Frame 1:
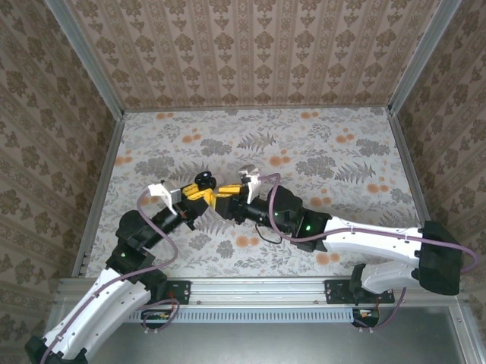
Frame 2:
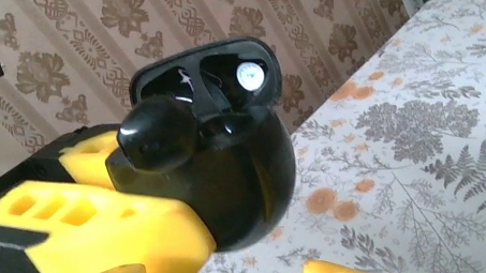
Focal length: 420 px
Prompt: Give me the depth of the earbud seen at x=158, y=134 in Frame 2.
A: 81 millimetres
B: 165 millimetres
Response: A: 81 millimetres

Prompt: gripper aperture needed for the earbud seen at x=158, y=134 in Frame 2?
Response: 16 millimetres

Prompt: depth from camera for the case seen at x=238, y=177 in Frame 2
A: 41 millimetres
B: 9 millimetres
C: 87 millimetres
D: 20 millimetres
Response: C: 87 millimetres

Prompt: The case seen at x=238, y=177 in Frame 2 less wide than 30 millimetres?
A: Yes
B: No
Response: B: No

